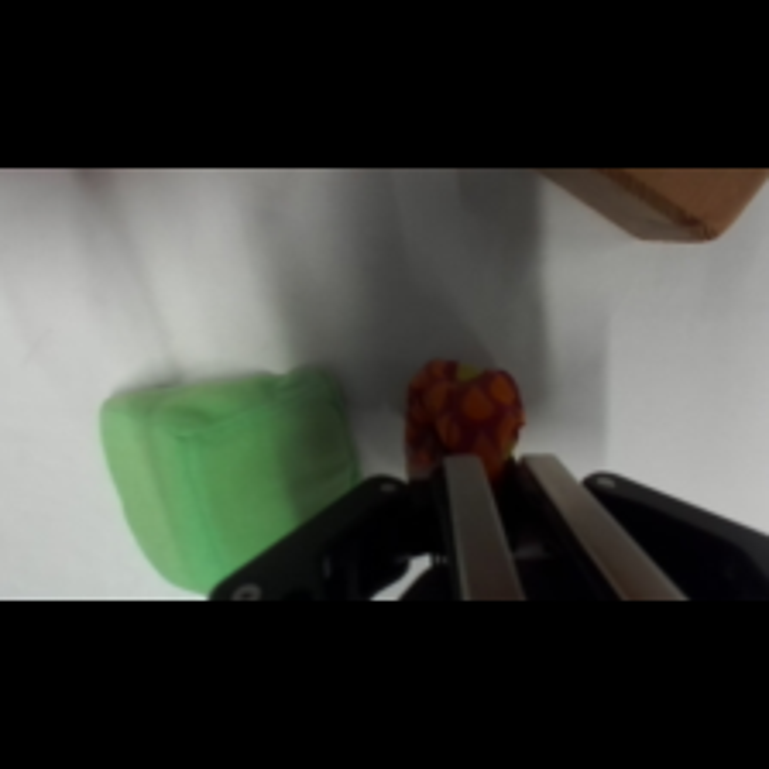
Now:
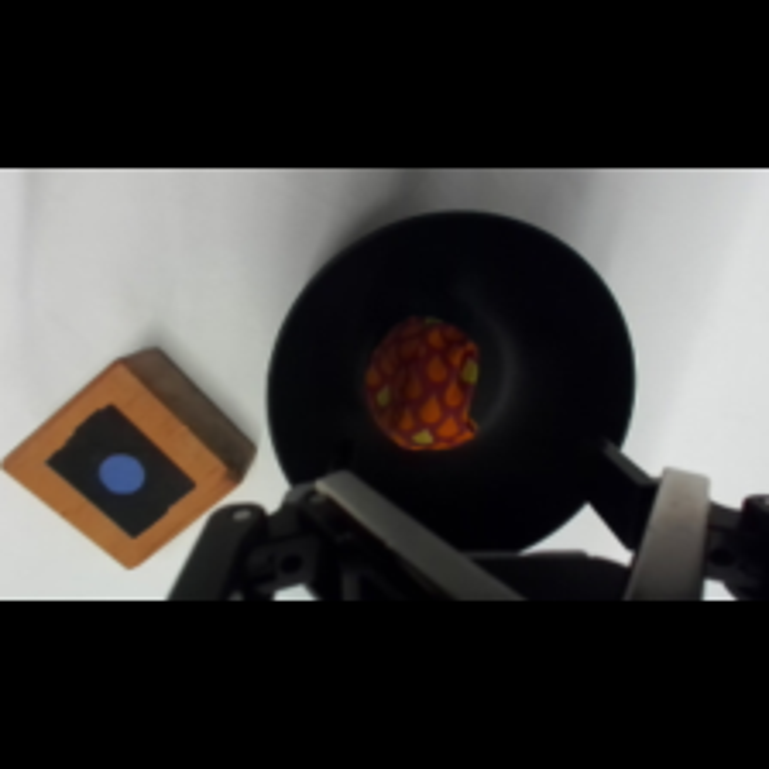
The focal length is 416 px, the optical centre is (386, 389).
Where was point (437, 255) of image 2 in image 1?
out of view
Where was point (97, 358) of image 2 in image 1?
out of view
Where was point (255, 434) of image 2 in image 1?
out of view
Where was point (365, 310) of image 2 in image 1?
out of view
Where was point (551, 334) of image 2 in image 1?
out of view
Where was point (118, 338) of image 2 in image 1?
out of view
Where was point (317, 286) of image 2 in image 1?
out of view
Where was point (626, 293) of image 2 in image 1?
out of view
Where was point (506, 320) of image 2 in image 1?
out of view
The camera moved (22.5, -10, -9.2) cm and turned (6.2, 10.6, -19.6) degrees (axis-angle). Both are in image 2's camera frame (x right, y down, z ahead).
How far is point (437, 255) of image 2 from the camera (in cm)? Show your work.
Match in image 1: out of view, so can't triangulate
Depth by eye ≈ 21.4 cm
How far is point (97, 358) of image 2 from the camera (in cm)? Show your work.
Match in image 1: out of view, so can't triangulate
Depth by eye ≈ 23.7 cm
